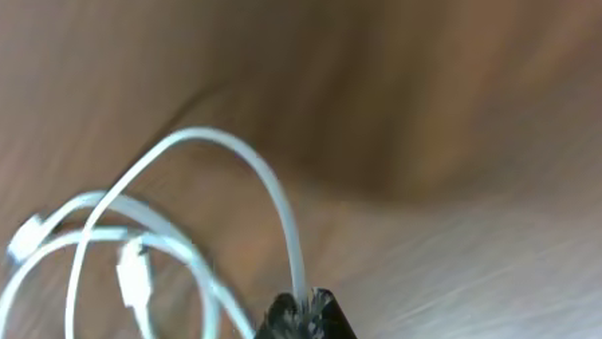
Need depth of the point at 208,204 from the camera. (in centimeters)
16.3
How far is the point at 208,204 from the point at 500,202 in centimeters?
10.0
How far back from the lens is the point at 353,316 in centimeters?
14.8
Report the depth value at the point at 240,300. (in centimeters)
16.2
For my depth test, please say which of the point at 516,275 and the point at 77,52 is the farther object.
point at 77,52
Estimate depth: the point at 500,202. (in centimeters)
13.0
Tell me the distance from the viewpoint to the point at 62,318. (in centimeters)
19.5
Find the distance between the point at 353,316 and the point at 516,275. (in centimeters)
5.4
